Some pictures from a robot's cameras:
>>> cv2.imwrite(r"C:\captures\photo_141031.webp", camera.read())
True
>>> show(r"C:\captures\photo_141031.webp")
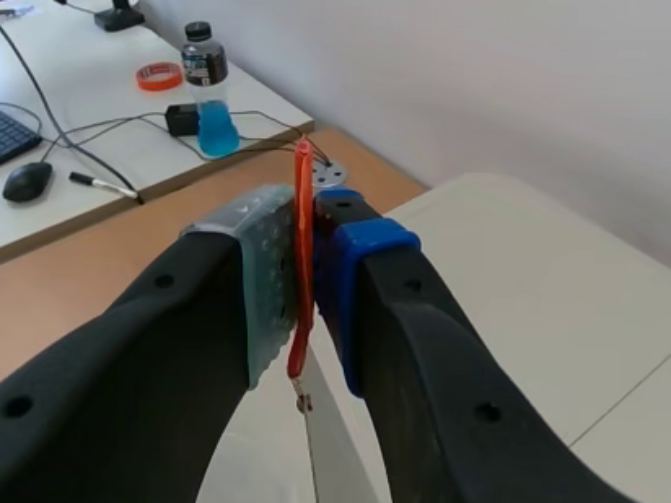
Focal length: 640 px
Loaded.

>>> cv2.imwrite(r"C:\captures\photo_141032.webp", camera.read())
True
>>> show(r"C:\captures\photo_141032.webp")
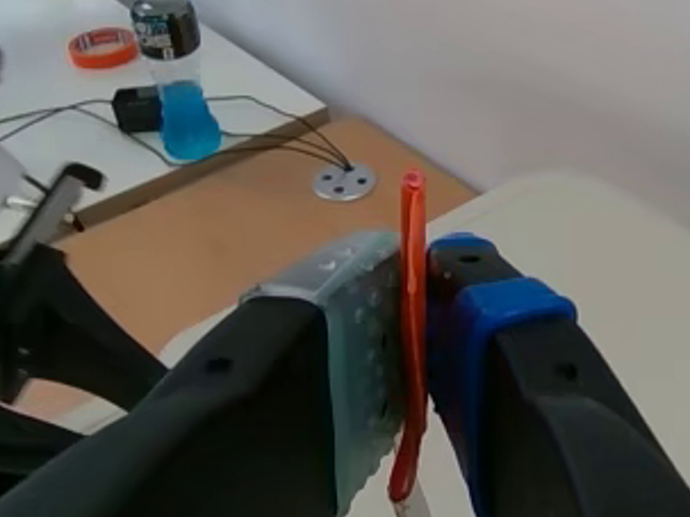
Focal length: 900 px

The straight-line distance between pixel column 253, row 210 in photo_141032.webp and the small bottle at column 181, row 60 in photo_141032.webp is 193 mm.
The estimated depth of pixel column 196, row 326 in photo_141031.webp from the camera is 90 mm.
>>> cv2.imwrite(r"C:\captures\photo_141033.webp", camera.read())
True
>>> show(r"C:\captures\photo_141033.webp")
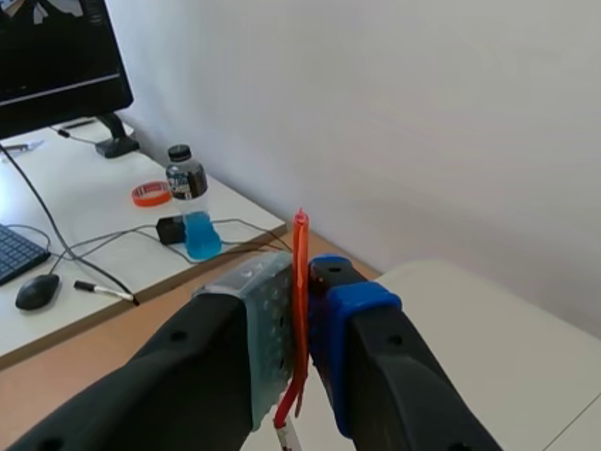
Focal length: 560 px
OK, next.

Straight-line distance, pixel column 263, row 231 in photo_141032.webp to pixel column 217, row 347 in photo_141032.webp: 927 mm.
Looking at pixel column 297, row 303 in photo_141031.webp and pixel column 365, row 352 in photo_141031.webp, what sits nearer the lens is pixel column 365, row 352 in photo_141031.webp.
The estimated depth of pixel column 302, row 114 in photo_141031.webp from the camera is 1183 mm.
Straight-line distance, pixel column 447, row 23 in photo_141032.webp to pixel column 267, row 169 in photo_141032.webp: 289 mm.
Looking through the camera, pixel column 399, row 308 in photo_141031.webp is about 85 mm away.
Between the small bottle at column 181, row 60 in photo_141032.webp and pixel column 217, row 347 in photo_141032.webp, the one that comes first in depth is pixel column 217, row 347 in photo_141032.webp.
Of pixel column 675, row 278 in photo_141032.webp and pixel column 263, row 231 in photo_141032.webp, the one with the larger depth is pixel column 263, row 231 in photo_141032.webp.
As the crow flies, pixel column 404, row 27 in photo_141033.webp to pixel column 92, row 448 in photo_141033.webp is 777 mm.
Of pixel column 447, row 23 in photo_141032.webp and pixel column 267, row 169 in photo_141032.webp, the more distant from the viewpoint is pixel column 267, row 169 in photo_141032.webp.
